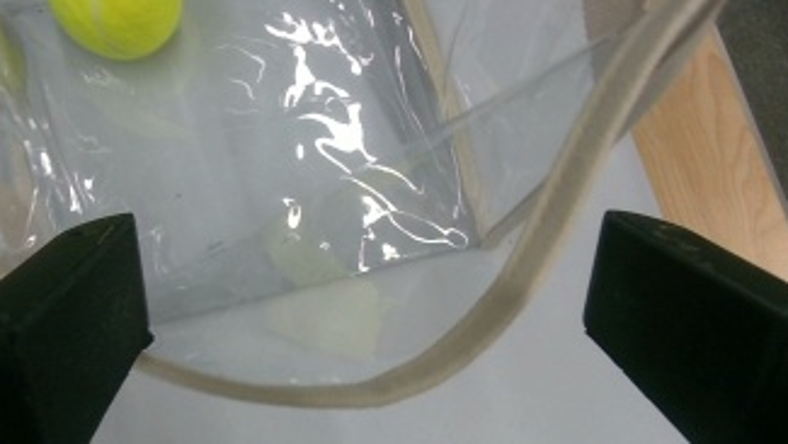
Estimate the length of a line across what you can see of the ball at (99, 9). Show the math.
Physical span ~ 6.4 cm
Endpoints: (52, 9), (180, 9)
Apparent span = 180 - 52 = 128 px
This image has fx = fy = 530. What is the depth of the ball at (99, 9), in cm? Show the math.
Depth = focal length * physical span / apparent span = 530 * 6.4 / 128 = 26.5 cm
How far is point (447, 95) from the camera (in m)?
0.319
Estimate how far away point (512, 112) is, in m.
0.315
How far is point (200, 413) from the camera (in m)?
0.289
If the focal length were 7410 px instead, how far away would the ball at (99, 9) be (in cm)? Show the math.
Depth = focal length * physical span / apparent span = 7410 * 6.4 / 128 = 370.5 cm
